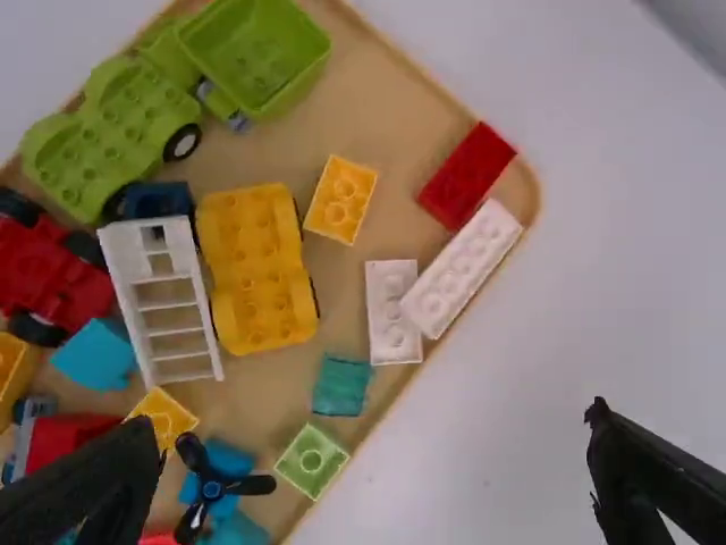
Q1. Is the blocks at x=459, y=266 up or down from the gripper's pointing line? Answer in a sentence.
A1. In the gripper frame, the vertical direction toward the blocks at x=459, y=266 is down.

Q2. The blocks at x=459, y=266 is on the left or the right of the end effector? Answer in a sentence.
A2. Relative to my fingers, the blocks at x=459, y=266 is on my right.

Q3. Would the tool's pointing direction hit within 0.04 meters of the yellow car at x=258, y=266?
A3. No.

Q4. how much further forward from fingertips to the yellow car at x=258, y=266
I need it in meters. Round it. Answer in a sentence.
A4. The gripper's remaining advance to be level with the yellow car at x=258, y=266 is 0.16 meters.

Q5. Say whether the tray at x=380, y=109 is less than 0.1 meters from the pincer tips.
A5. No.

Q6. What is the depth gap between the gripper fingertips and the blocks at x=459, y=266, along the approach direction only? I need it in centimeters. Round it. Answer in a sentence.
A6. Along the gripper's pointing direction, the blocks at x=459, y=266 lies ahead of the fingertips by 18 centimeters.

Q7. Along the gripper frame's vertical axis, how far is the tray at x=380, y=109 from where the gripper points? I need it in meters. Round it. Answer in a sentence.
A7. The up/down move of the end effector in its own frame that lines it up with the tray at x=380, y=109 is 0.04 meters up.

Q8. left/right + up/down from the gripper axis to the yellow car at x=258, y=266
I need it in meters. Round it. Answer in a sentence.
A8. The in-plane displacement from the gripper axis to the yellow car at x=258, y=266 amounts to 0.07 meters to the left and 0.04 meters down.

